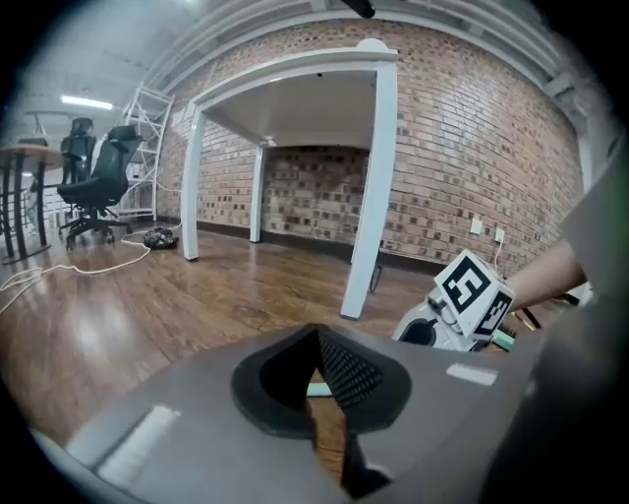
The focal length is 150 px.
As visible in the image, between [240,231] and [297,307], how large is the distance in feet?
3.17

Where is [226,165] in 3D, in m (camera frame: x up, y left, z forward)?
(0.730, 0.741, 1.054)

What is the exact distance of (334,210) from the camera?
91.0 centimetres

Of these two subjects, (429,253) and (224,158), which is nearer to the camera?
(429,253)

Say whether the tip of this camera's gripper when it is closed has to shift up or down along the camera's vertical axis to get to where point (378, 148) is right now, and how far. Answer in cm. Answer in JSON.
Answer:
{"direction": "up", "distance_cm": 28.5}

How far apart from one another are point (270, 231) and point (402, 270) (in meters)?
0.94

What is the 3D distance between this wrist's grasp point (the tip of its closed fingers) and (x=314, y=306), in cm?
33.2

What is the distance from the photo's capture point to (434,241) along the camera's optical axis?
775 millimetres

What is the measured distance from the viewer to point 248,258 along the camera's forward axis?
73.0cm

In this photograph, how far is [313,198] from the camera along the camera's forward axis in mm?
929

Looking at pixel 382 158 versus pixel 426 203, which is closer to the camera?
pixel 382 158

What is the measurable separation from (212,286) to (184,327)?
0.19 metres

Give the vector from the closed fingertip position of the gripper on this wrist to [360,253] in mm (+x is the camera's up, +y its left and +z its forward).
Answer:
(49, -102, 230)

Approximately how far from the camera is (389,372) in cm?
4.8

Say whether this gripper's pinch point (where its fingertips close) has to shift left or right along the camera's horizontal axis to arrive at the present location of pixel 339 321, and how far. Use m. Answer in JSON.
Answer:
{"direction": "right", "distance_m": 0.061}

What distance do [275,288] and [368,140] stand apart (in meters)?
0.82

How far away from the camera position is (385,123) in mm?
257

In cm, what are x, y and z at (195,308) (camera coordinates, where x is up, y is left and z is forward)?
(-15.1, 31.3, 31.6)

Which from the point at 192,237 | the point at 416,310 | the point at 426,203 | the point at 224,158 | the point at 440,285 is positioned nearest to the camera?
the point at 440,285

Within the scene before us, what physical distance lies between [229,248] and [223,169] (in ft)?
2.53

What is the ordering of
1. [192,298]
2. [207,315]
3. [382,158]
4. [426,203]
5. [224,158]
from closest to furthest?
[382,158], [207,315], [192,298], [426,203], [224,158]

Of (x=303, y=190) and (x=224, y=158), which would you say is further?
(x=224, y=158)

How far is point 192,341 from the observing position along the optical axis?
0.738 ft

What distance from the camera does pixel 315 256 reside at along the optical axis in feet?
3.01

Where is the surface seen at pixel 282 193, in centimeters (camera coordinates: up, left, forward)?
(40.3, 21.5, 97.7)

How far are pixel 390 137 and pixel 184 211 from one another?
0.79 m

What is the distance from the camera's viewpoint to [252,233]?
1.03m
